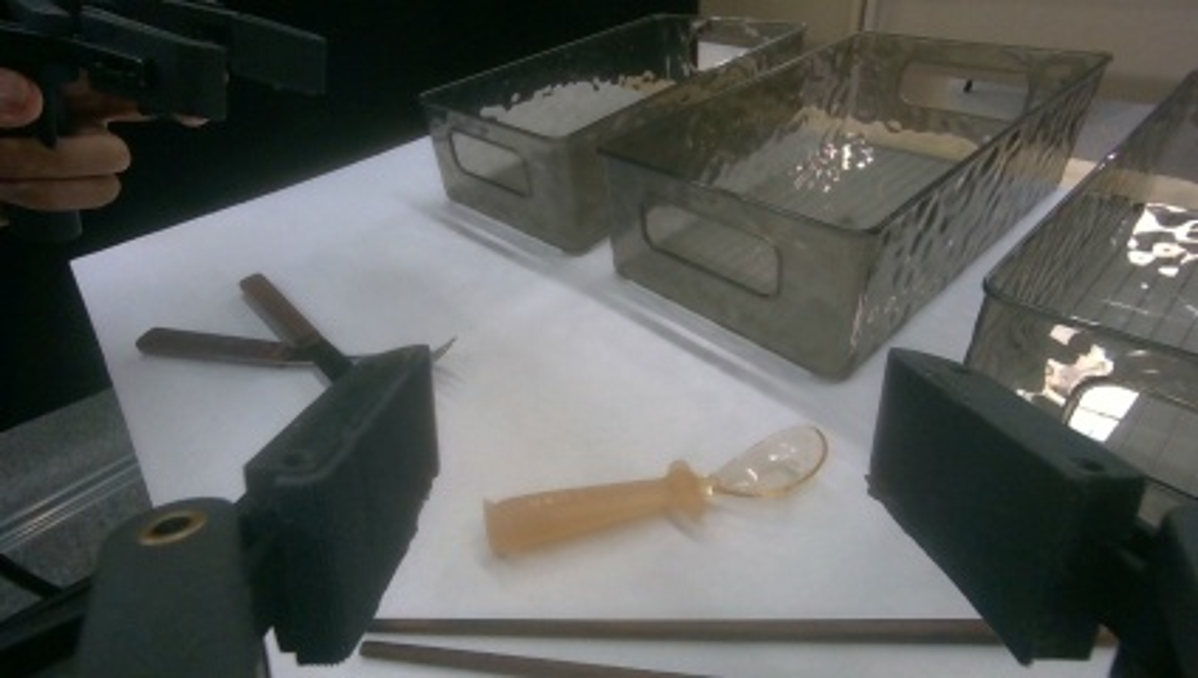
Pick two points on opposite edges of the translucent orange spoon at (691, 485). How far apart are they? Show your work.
Actual size ≈ 13.4 cm
Edges: (491, 536), (825, 452)
Size in the image = √((825 - 491)² + (536 - 452)²) = 344 px
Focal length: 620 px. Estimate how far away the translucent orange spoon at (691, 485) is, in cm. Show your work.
Depth = focal length × actual size / size in the image = 620 × 13.4 / 344 = 24.2 cm
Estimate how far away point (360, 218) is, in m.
0.462
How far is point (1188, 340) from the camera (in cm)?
26.9
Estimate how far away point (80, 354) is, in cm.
127.6
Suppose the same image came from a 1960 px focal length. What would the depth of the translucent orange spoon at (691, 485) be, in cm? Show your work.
Depth = focal length × actual size / size in the image = 1960 × 13.4 / 344 = 76.3 cm
